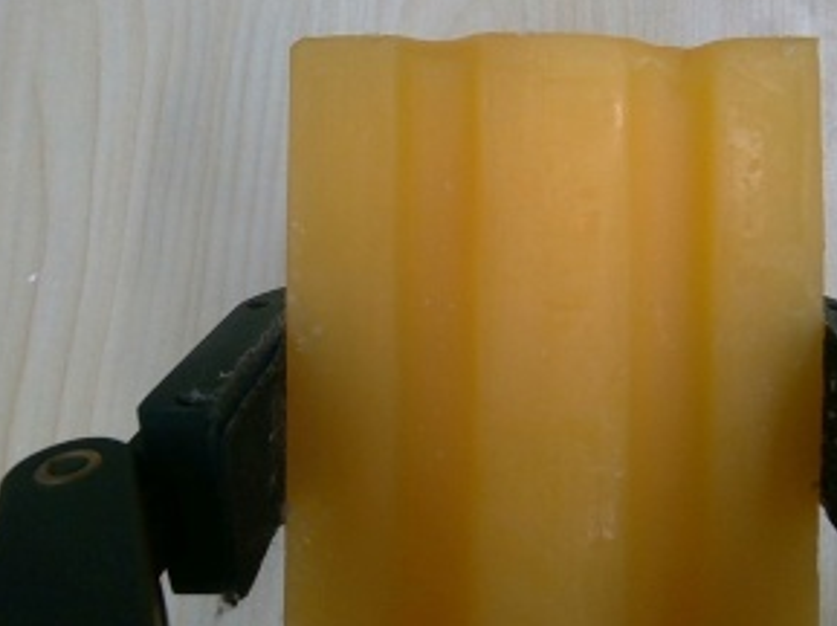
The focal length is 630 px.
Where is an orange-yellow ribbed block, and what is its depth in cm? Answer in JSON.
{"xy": [554, 186], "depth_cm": 7.4}
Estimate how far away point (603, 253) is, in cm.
7.5
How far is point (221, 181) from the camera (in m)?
0.19
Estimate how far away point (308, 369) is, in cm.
7.8
